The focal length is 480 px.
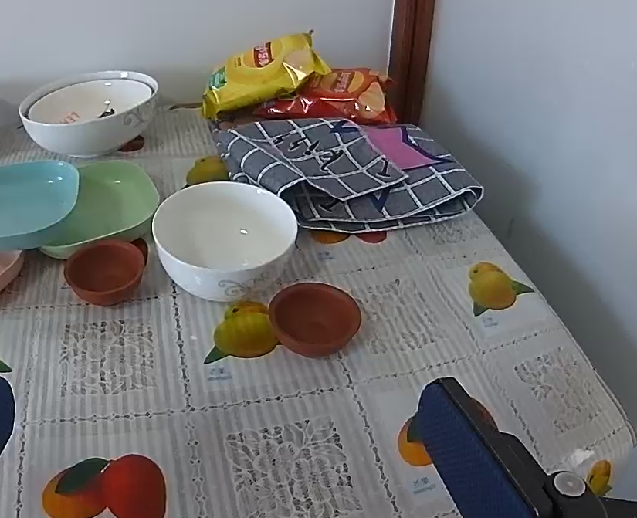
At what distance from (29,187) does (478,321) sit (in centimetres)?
47.4

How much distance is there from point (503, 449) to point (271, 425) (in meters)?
0.259

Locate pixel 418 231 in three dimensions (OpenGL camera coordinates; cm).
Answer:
(11.0, 2.9, -51.5)

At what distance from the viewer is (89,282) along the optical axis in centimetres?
37.9

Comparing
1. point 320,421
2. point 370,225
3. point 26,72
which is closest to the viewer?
point 320,421

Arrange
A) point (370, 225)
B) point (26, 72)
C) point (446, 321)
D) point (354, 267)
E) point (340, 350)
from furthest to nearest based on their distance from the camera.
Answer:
1. point (26, 72)
2. point (370, 225)
3. point (354, 267)
4. point (446, 321)
5. point (340, 350)

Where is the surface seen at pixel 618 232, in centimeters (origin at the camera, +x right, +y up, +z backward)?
(36.2, 2.7, -48.5)

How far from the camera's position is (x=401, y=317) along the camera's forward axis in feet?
1.369

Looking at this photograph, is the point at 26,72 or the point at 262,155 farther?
the point at 26,72

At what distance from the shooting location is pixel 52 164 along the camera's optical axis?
17.55 inches

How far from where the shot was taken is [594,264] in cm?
52.9

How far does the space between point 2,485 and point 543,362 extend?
0.443m

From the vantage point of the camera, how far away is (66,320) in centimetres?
36.5

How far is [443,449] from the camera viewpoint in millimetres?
103

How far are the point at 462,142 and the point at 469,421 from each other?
714 millimetres

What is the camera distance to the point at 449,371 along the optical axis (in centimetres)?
37.8

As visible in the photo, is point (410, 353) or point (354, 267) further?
point (354, 267)

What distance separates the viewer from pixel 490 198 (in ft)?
2.317

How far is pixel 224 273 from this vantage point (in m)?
0.352

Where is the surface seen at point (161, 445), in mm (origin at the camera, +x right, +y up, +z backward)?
(-103, -130, -297)

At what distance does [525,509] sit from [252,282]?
0.313m

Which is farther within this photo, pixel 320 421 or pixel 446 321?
pixel 446 321

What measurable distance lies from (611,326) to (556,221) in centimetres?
15.7
